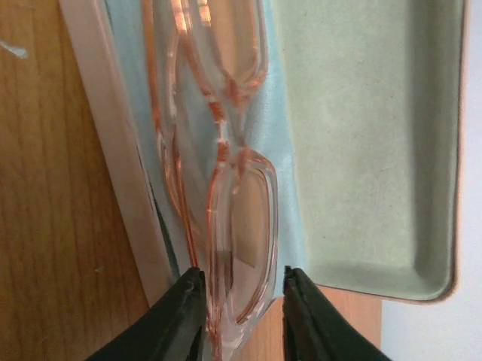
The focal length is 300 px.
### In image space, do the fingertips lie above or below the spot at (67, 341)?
Above

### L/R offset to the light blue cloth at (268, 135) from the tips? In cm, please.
Right 0.9 cm

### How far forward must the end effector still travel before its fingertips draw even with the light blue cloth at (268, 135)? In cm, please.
4.9 cm

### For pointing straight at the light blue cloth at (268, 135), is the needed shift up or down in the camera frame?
Up

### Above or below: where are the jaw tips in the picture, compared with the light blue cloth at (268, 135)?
Below

